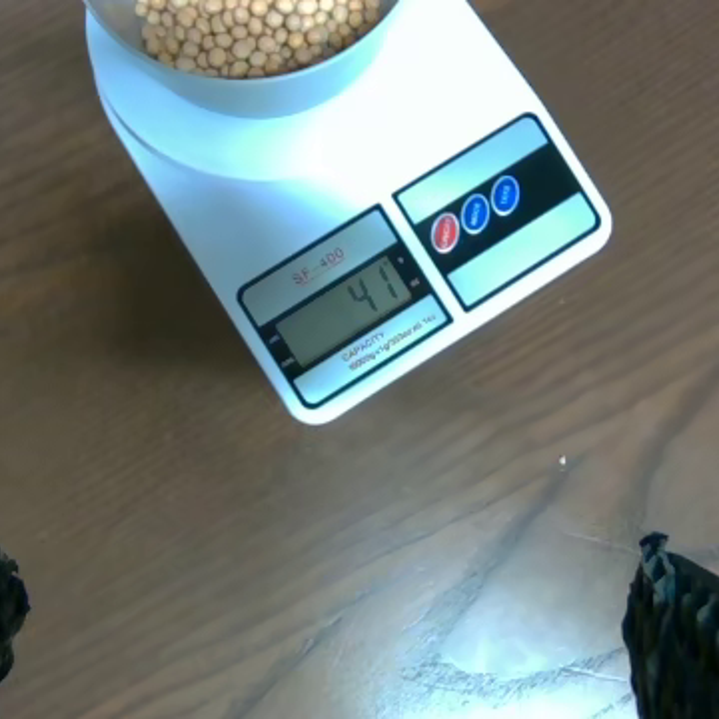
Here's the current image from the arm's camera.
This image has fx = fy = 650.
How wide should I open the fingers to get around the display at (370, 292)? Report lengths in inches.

0.8

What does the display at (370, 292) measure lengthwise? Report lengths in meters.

0.052

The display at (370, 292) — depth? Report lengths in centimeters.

25.6

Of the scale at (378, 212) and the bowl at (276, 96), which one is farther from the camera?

scale

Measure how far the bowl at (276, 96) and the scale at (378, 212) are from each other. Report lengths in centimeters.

6.2

